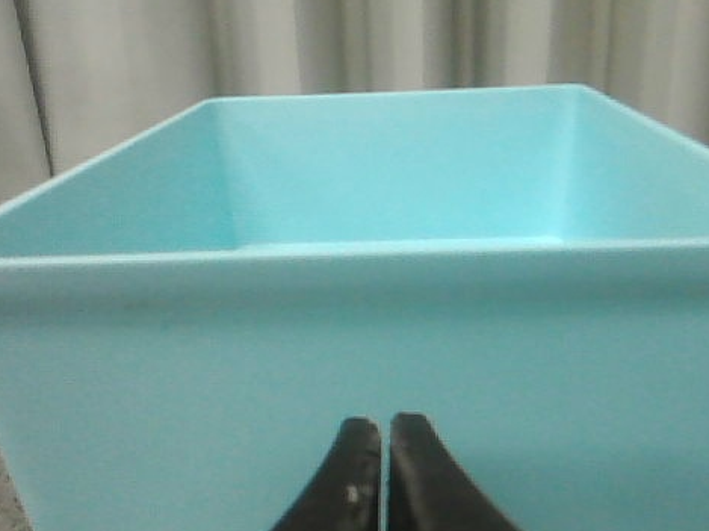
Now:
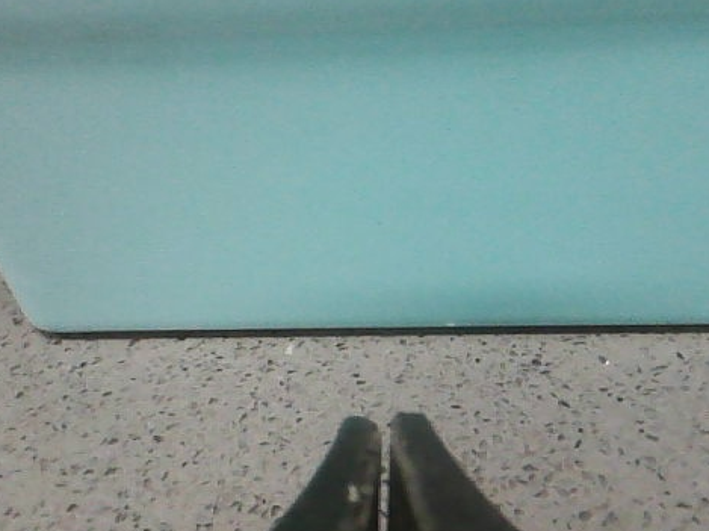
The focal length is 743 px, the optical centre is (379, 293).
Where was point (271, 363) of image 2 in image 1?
out of view
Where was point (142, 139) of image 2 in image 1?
[161, 387]
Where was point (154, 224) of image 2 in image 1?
[165, 457]
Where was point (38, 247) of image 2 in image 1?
[56, 477]
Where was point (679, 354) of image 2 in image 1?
out of view
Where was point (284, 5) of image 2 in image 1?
[291, 284]
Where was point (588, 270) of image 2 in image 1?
[563, 498]
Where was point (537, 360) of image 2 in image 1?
out of view
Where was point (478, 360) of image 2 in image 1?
out of view
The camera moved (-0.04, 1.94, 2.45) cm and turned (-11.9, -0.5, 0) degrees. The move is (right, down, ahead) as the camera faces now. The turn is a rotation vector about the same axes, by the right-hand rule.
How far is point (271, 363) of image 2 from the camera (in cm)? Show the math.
In image 1: out of view, so can't triangulate
Depth: about 21.2 cm
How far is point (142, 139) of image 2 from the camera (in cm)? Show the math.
In image 1: (161, 387)
Lens distortion: small
Corrected for the turn = (161, 387) rotated by (11.9, 0.5, 0) degrees = (169, 232)
Parallax in y = 232 - 139 = 93 px
Pixels from centre = 232 - 293 = -61 px
Depth = (focal length * move down - pixels from centre * move ahead) / parallax = (743 * 1.94 - (-61) * 2.45) / 93 = (1441.42 - (-149.45)) / 93 = 1590.87 / 93 = 17.1 cm
